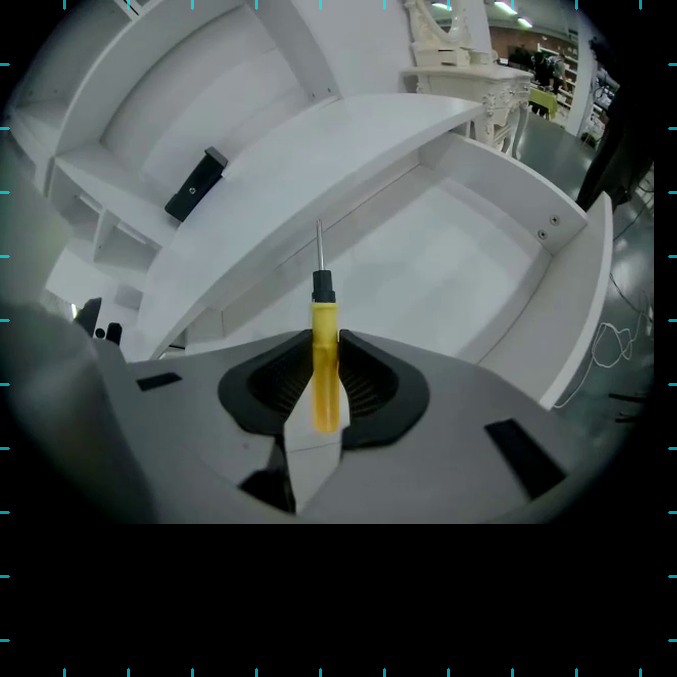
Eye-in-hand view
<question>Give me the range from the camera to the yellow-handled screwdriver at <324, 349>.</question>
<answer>Around 10cm.</answer>
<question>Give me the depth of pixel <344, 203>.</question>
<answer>I'd say 24cm.</answer>
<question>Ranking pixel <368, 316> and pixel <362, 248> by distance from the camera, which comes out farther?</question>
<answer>Pixel <362, 248> is the farther one.</answer>
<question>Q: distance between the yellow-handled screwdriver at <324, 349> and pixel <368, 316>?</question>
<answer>Around 9cm.</answer>
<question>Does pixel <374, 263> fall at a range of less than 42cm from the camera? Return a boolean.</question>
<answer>true</answer>
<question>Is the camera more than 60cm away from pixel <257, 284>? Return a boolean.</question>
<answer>false</answer>
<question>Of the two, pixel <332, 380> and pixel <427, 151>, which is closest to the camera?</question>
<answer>The closer one is pixel <332, 380>.</answer>
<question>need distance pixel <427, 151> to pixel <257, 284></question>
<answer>I'd say 40cm.</answer>
